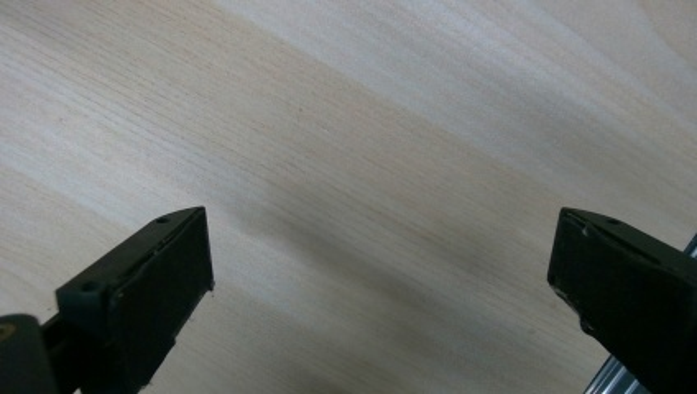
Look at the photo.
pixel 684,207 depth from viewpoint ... 11.8 cm
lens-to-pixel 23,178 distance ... 12.6 cm
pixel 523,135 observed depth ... 11.7 cm
